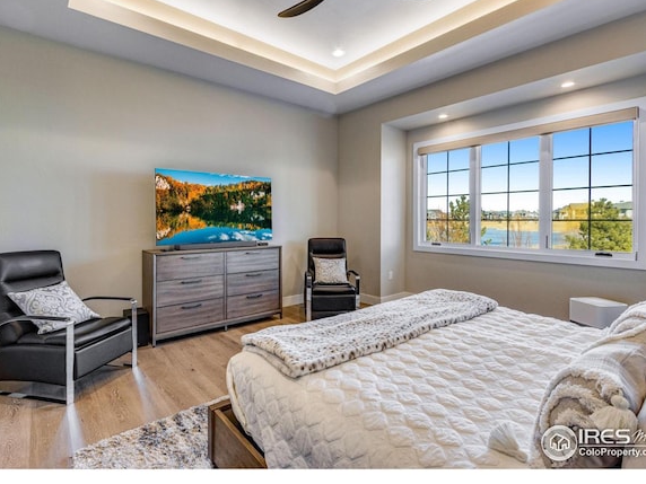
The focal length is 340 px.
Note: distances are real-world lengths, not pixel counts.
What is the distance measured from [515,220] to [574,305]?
1.19 m

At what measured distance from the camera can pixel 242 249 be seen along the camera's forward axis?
389 centimetres

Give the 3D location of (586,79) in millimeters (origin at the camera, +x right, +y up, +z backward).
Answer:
(2519, 1555, -3275)

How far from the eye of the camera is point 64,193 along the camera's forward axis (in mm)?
3197

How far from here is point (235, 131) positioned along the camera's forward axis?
171 inches

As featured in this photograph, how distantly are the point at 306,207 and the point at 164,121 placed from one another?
2199mm

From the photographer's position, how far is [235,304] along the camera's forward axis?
3.86 m

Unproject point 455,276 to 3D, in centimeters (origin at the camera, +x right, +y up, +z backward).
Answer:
(178, -47, -459)

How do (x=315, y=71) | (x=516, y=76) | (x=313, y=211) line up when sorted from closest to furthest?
(x=516, y=76) → (x=315, y=71) → (x=313, y=211)

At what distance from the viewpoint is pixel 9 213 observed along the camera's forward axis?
293 cm

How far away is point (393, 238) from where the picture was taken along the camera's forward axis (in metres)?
5.04

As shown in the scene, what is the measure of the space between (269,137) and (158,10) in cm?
186

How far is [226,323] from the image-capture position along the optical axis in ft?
12.4

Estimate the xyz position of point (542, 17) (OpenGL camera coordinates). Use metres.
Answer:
(1.82, 1.86, -2.84)

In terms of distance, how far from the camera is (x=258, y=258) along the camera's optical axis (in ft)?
13.2

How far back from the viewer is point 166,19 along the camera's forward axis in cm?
322

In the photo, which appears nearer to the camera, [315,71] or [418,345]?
[418,345]

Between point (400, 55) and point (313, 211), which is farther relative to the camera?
point (313, 211)

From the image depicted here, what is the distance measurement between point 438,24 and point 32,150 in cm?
407

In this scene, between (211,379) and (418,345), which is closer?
(418,345)

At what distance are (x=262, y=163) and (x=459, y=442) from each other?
417 cm

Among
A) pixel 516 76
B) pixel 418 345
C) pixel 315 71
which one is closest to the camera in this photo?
pixel 418 345

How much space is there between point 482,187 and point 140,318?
430cm
